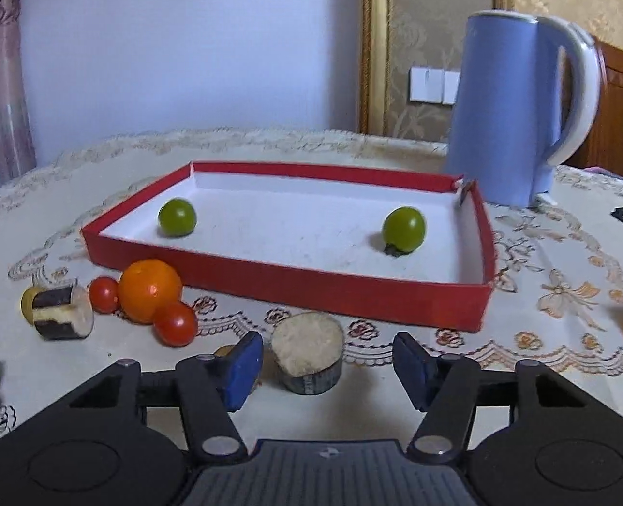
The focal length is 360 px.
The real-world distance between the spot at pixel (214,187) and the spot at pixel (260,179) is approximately 6 cm.
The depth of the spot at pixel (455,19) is 73 cm.
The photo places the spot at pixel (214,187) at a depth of 42 cm.
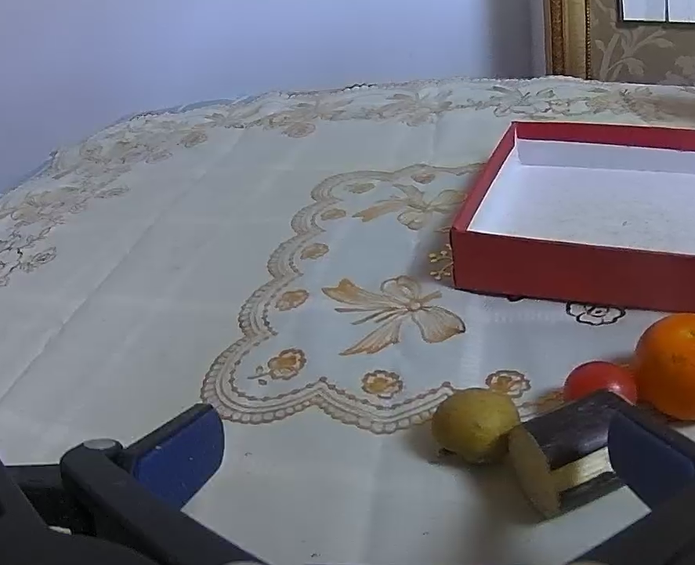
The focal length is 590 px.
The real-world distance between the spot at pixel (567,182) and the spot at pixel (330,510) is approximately 30 cm.
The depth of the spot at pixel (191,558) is 7 cm.
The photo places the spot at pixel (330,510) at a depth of 19 cm.
